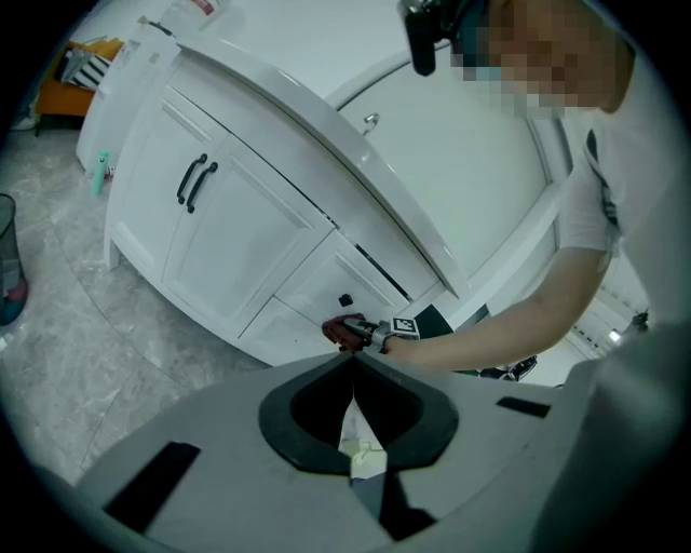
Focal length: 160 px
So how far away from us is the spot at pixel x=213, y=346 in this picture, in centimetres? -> Close to 47.3 cm.
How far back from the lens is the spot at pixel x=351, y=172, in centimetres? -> Estimated at 26.5 cm.
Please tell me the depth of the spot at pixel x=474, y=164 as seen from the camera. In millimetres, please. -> 778 mm or so.
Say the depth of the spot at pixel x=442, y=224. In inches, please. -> Depth: 36.7 in.
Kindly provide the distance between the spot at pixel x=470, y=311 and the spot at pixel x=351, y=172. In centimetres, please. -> They're about 138.0 cm apart.
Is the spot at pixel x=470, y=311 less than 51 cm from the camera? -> No.
